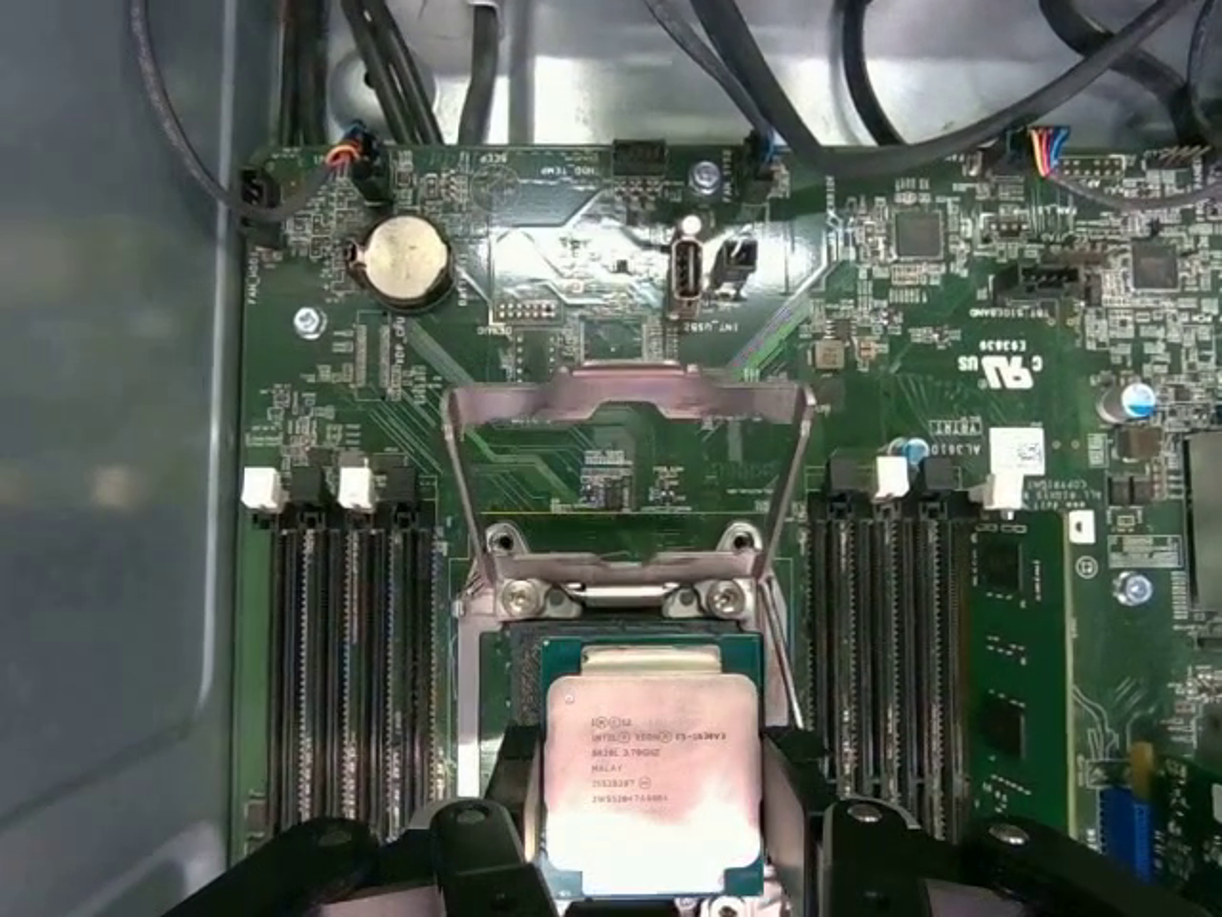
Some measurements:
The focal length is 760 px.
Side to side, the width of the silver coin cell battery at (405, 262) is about two centimetres.
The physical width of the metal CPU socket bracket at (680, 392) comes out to five centimetres.
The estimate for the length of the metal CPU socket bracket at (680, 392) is eight centimetres.
